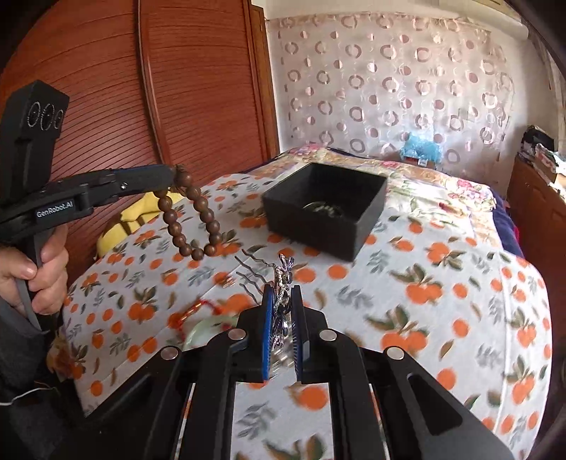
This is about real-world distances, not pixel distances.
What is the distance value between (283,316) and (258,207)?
0.265 meters

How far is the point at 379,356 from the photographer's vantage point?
6.7 cm

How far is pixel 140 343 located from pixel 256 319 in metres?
0.185

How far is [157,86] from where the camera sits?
2.098ft

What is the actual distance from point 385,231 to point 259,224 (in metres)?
0.178

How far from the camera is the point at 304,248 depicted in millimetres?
267

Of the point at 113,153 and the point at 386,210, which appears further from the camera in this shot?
the point at 113,153

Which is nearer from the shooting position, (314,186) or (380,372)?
(380,372)

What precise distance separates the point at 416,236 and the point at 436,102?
1873mm

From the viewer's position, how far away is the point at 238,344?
72mm

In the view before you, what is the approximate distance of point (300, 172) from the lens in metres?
0.317

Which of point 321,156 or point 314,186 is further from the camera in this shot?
point 321,156

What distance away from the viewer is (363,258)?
0.240 m

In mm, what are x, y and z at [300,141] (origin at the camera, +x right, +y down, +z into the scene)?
(194, -1046, 2172)

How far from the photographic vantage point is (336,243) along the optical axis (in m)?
0.234

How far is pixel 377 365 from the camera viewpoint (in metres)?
0.065

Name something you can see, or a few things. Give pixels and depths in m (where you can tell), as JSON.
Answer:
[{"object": "bracelet", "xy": [191, 219]}, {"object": "wooden wardrobe", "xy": [159, 88], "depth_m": 0.651}, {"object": "silver hairpin ornament", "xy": [283, 279]}, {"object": "orange-print cloth", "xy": [442, 301], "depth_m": 0.174}, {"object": "pale green pendant", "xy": [205, 327], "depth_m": 0.195}]

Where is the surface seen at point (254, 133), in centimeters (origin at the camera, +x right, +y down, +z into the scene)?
(-17.2, -65.6, 124.5)
